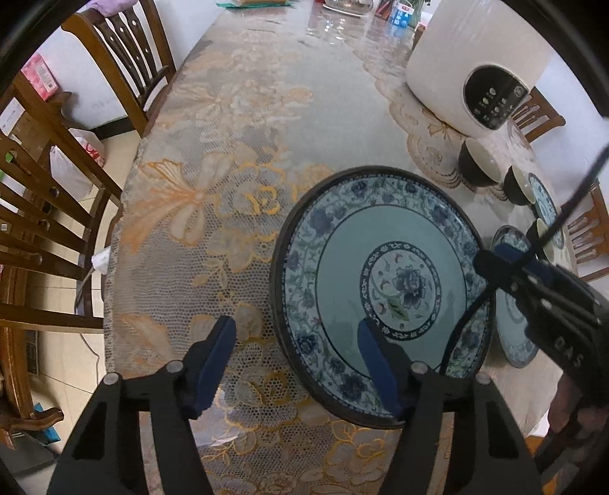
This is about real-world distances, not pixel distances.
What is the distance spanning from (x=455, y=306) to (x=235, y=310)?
0.508ft

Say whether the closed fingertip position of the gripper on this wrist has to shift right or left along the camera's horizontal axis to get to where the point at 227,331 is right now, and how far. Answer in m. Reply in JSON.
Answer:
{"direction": "left", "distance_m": 0.031}

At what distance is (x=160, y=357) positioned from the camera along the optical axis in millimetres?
117

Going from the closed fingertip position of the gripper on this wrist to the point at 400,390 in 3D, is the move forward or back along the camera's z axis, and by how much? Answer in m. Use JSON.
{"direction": "back", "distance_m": 0.067}

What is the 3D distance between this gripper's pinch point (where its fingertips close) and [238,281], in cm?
4.1

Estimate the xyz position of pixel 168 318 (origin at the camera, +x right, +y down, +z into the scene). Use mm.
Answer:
(-77, 35, 125)

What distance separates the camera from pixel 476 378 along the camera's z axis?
61 mm

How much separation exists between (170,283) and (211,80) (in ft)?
0.74

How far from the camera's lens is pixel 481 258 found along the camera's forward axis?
117 millimetres

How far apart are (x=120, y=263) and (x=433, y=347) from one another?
0.22m

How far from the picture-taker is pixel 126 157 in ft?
3.17

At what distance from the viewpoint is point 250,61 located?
213 millimetres

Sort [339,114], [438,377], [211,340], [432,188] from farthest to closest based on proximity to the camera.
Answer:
[339,114]
[432,188]
[211,340]
[438,377]

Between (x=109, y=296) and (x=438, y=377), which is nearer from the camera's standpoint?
(x=438, y=377)

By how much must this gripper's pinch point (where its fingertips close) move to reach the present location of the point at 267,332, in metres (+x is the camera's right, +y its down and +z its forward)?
(-0.016, 0.007, 0.000)

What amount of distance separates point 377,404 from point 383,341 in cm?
5.6

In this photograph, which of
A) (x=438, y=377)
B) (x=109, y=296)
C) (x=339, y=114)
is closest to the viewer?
(x=438, y=377)

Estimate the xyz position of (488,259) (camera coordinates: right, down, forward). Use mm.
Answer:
(124, -1, 112)

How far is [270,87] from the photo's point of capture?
0.643 feet

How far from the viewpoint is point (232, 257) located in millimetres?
140

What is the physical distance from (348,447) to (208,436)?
0.294 ft

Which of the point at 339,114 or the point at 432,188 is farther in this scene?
the point at 339,114

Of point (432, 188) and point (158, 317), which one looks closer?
point (158, 317)

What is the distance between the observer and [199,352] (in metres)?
0.08

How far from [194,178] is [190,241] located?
0.05m

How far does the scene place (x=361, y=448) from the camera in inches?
4.43

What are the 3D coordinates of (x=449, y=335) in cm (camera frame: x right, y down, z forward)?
(11.1, 5.4, 13.5)
